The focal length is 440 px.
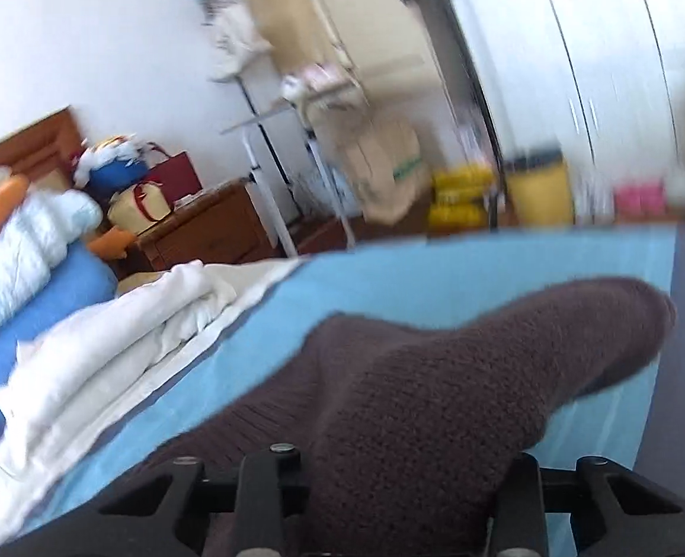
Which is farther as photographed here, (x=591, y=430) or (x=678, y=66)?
(x=678, y=66)

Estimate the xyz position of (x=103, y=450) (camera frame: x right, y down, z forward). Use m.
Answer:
(-0.265, 0.176, 0.409)

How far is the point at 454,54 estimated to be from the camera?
1584 millimetres

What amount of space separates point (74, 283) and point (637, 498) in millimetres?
871

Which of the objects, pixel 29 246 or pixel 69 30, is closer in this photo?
pixel 29 246

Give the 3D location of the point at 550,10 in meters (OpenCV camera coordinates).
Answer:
(0.706, -0.999, 1.271)

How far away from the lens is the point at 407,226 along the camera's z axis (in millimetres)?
1712

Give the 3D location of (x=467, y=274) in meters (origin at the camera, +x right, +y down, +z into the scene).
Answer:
(0.122, -0.006, 0.429)

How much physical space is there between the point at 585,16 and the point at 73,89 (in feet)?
6.017

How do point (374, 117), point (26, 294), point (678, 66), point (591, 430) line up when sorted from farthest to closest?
point (374, 117)
point (678, 66)
point (26, 294)
point (591, 430)

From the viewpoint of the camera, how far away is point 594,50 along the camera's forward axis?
1.273 m

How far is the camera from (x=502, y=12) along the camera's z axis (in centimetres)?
134.7

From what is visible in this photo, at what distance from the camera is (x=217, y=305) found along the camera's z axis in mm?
583

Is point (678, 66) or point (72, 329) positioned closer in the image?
point (72, 329)

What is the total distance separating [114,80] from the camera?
142.8cm

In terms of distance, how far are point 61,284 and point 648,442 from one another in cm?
86.4

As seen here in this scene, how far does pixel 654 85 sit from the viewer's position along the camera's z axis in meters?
1.228

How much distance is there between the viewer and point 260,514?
0.215 feet

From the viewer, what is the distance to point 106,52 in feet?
4.566

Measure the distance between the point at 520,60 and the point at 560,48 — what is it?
0.533 ft

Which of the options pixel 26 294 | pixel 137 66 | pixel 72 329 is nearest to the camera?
pixel 72 329

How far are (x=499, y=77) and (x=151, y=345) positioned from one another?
151.9cm

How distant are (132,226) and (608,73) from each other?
5.543ft
